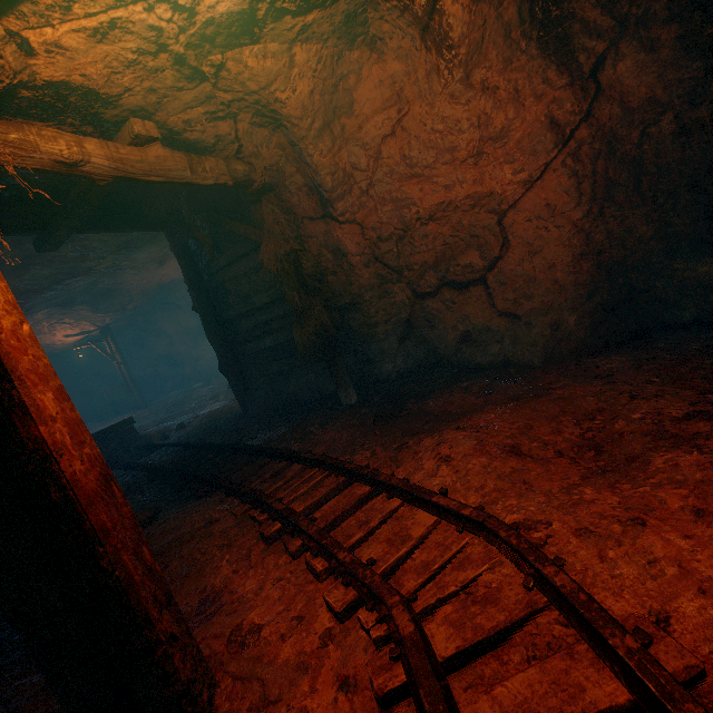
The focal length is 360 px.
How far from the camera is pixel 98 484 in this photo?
1.55m

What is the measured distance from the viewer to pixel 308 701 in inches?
67.2

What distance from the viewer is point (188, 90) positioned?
13.4 ft

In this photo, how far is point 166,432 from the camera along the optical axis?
9.58 m

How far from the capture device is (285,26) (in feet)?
12.2

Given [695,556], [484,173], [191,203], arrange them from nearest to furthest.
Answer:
[695,556]
[484,173]
[191,203]

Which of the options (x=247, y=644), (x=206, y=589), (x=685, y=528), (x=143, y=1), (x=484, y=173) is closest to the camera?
(x=685, y=528)

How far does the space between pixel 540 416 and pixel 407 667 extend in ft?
7.46

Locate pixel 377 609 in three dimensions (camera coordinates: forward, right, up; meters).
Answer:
(1.89, 0.11, -1.34)

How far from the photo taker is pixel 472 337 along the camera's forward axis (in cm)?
546

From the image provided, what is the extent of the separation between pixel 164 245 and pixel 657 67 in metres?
10.8

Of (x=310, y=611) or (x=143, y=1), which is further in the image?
(x=143, y=1)

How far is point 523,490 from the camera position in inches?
94.3

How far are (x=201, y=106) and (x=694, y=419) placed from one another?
586 cm

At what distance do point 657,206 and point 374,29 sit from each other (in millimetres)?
3891

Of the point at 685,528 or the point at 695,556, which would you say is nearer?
the point at 695,556

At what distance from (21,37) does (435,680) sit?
502 cm

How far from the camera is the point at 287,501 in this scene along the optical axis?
11.3 feet

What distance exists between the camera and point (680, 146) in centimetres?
382

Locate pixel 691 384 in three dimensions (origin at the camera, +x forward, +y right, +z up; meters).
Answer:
(2.93, 2.75, -0.23)

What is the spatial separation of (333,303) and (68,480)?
4.92 metres

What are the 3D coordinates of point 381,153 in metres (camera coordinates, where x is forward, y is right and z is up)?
(5.05, 0.36, 2.88)

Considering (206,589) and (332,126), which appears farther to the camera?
(332,126)
